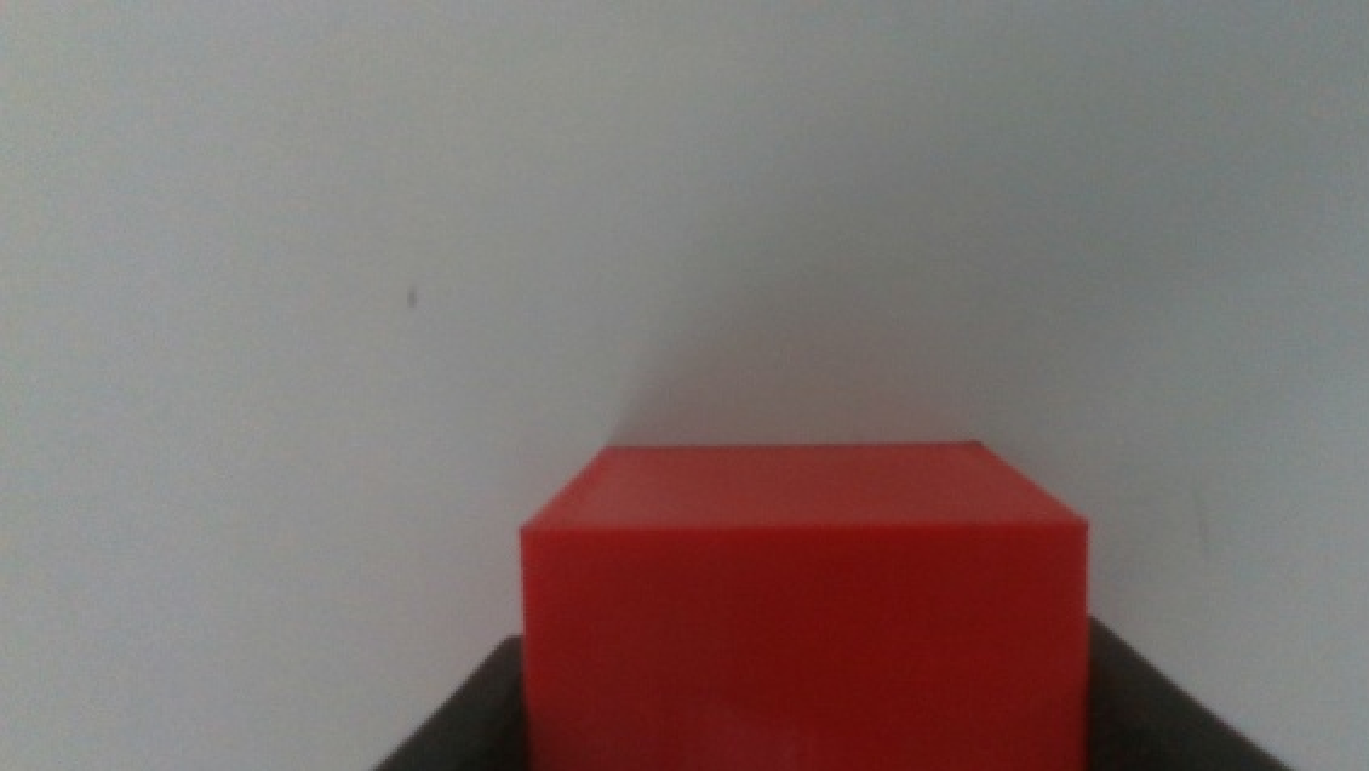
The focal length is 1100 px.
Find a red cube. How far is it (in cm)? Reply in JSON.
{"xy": [805, 604], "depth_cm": 9.8}
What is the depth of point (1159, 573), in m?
0.158
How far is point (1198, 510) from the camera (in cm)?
15.8
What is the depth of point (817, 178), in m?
0.152
